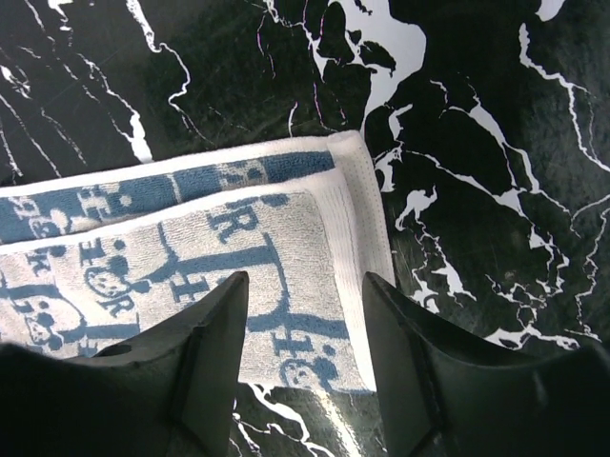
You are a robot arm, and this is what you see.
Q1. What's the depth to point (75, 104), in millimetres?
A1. Estimated at 189mm.

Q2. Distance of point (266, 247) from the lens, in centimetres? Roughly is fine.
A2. The camera is 18cm from point (266, 247).

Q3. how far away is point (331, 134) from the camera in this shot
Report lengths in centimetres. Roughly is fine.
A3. I'd say 15cm.

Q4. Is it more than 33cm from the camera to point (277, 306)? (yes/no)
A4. No

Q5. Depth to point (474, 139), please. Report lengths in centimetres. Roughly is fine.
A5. Depth: 14cm.

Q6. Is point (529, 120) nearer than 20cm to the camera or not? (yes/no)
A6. Yes

